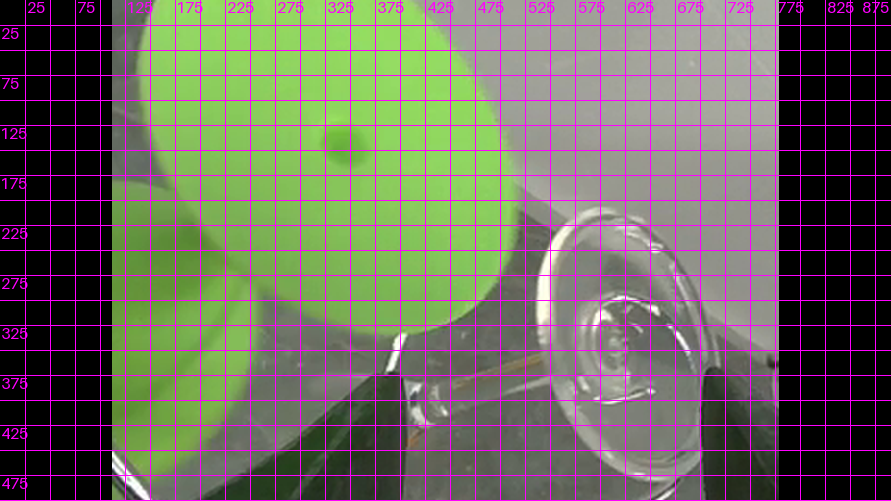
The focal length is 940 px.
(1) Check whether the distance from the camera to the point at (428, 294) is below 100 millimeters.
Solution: Nope.
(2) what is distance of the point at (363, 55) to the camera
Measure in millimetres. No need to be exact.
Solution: 171 millimeters.
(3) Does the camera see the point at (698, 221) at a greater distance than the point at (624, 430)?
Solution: Yep.
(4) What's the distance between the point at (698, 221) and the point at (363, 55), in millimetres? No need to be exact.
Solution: 686 millimeters.
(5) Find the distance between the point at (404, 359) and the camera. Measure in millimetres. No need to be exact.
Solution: 645 millimeters.
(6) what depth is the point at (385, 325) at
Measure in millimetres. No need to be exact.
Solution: 169 millimeters.
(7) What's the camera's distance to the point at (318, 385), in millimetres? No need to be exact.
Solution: 588 millimeters.
